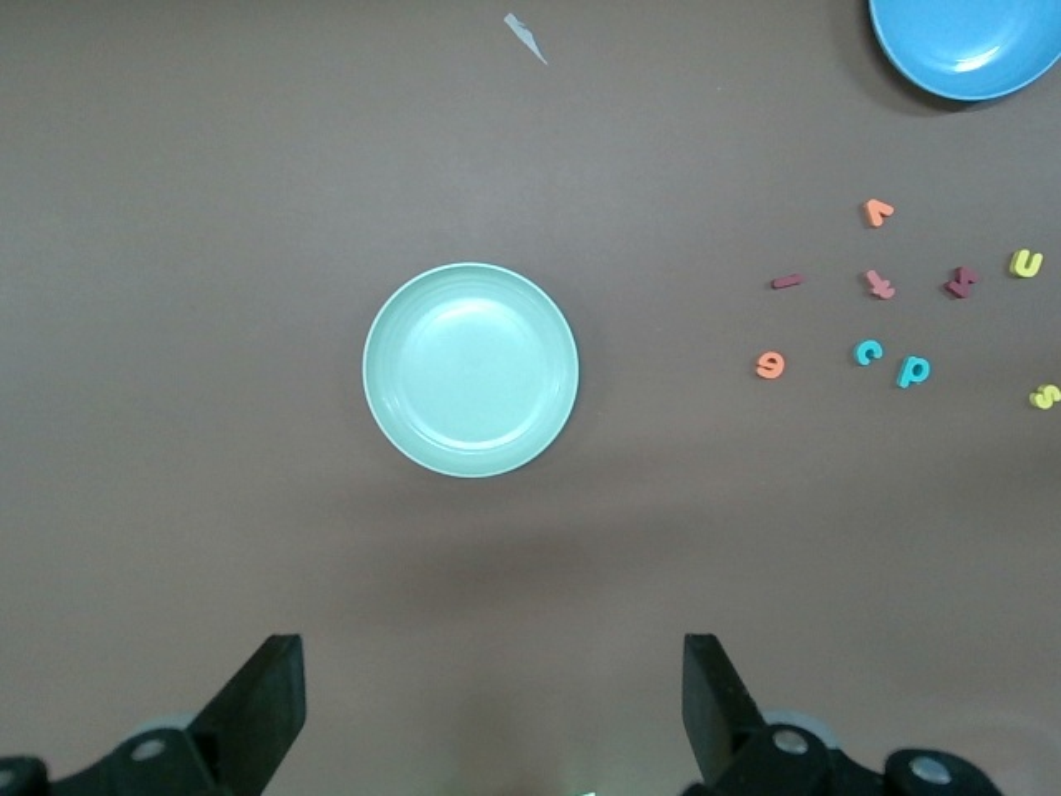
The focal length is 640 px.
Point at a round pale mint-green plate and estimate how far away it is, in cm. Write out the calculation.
Location: (469, 368)
Edge pixels: (363, 369), (577, 369)
Apparent size = 577 - 363 = 214 px
Physical size ≈ 19.6 cm
Distance from the camera = focal length * physical size / apparent size = 640 * 19.6 / 214 = 58.6 cm
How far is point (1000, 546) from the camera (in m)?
0.658
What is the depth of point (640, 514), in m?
0.640
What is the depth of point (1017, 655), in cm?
67.6
